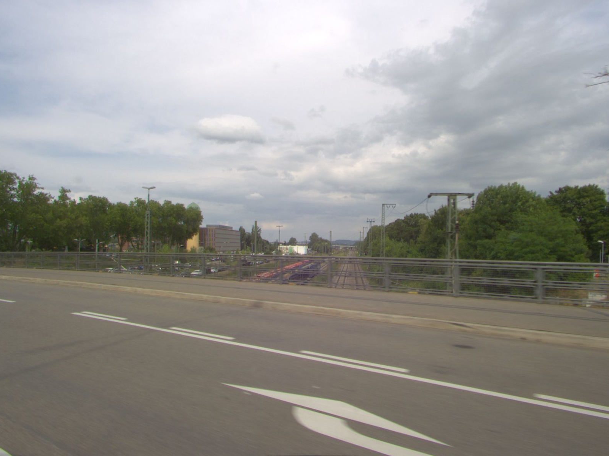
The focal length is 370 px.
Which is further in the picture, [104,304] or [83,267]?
[83,267]

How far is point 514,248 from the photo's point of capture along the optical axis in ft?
138

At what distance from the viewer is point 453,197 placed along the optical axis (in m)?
22.1

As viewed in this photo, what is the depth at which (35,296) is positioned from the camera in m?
11.1

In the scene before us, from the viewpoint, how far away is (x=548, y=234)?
41.4 meters

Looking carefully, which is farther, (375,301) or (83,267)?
(83,267)

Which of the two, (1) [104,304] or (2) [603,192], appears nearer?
(1) [104,304]

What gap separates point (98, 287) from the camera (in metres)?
13.8

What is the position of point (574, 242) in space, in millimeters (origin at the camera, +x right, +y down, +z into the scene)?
(31283, 1594, 42837)

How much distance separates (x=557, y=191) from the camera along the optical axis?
66720 millimetres

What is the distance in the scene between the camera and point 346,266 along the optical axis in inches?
485

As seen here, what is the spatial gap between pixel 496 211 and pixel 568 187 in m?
22.1

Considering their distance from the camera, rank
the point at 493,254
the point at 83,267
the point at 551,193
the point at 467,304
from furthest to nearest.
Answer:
1. the point at 551,193
2. the point at 493,254
3. the point at 83,267
4. the point at 467,304

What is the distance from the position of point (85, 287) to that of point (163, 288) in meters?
3.76

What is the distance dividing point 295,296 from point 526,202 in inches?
2078

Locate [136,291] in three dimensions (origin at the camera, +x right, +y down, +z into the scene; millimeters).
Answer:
(-5611, 2051, 12530)

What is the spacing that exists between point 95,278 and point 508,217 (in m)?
52.4

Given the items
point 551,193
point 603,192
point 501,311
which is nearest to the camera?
point 501,311

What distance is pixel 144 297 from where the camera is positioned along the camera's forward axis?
37.5ft

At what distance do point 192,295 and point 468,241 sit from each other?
5430cm

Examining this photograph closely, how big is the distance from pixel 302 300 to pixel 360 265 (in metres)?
2.75

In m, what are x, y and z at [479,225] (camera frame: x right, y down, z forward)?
(25.24, -0.29, 53.57)

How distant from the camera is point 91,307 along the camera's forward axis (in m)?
9.44
